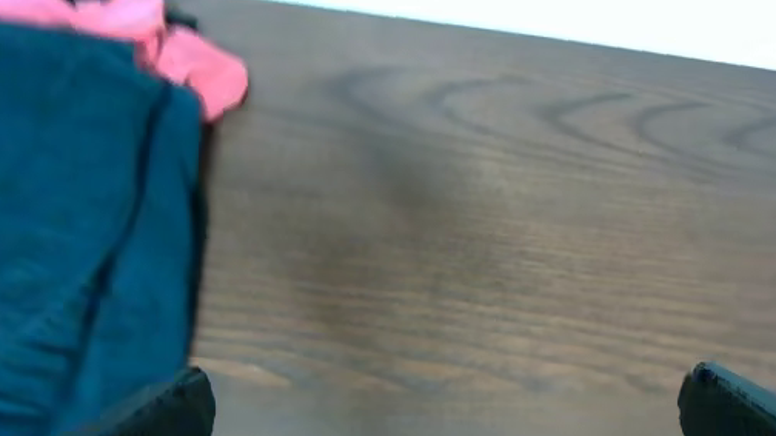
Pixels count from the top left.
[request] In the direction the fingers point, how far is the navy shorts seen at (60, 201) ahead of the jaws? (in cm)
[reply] 21 cm.
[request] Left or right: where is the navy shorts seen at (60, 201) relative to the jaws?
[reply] Left.
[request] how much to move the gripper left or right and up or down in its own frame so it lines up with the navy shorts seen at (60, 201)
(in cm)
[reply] 25 cm to the left, then 6 cm down.
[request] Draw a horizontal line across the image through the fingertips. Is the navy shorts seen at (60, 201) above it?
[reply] Yes.
